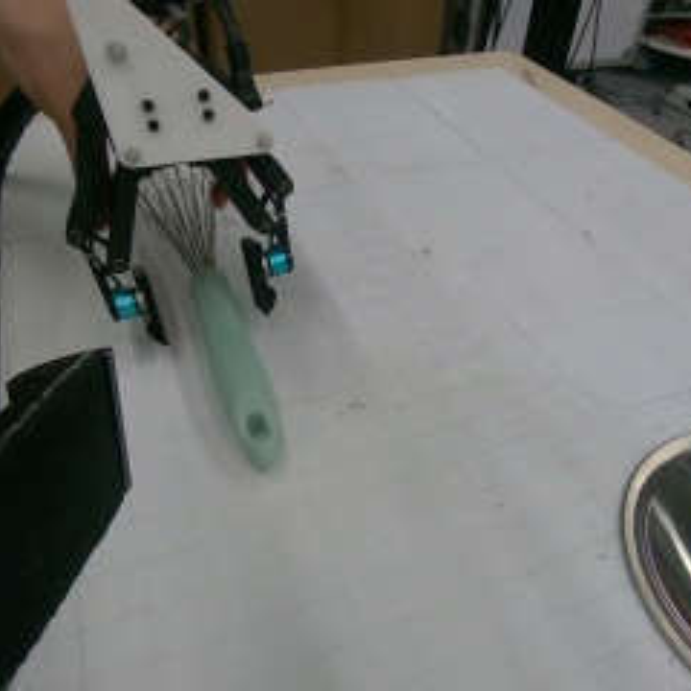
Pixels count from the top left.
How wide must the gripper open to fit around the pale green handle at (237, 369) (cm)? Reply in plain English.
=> The pale green handle at (237, 369) measures 2.2 cm across.
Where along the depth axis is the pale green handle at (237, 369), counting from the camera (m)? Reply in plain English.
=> The camera sees the pale green handle at (237, 369) at a depth of 0.296 m.
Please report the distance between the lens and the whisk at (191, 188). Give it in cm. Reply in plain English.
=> Looking through the camera, the whisk at (191, 188) is about 45.4 cm away.
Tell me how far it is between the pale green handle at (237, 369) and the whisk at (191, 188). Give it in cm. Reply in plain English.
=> The estimated distance from the whisk at (191, 188) to the pale green handle at (237, 369) is 21.1 cm.
